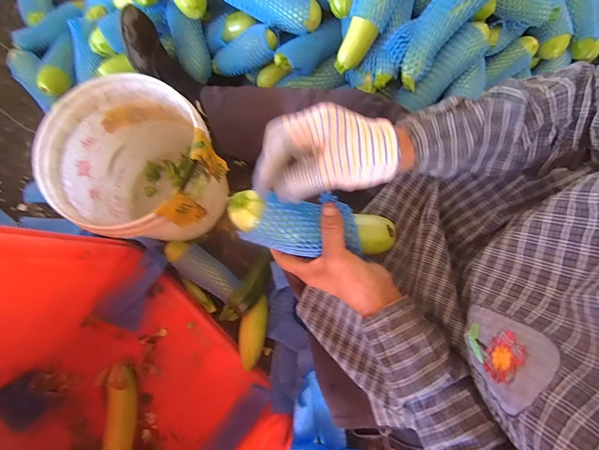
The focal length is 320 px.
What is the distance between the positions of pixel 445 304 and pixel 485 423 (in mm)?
117

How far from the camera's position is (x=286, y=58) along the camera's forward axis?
0.585 metres

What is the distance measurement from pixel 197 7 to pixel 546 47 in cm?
69.9

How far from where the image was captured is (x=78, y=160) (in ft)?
1.894

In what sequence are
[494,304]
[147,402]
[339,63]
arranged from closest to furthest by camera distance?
[494,304] < [339,63] < [147,402]

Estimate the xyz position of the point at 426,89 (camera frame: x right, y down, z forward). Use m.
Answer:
(0.229, -0.244, 0.578)

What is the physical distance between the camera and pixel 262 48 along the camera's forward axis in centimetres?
60.6

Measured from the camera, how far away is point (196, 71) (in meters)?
0.694

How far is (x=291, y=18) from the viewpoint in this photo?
0.593m

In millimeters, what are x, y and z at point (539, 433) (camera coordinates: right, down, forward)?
(149, 130, 200)

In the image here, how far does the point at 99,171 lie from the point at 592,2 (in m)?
1.126

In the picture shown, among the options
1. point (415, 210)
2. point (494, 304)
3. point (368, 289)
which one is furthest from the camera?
point (415, 210)

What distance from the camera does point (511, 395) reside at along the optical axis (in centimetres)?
23.4

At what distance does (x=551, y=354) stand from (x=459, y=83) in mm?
513

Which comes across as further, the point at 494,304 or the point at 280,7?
the point at 280,7

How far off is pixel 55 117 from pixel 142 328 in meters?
0.415

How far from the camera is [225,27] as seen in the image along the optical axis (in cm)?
65.3

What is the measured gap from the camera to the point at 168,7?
2.080 feet

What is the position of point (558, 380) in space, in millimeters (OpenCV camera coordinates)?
(170, 102, 211)

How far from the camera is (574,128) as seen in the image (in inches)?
11.66

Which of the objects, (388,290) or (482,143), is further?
(388,290)

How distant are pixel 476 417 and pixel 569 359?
0.425 ft

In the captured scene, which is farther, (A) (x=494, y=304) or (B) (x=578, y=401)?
(A) (x=494, y=304)
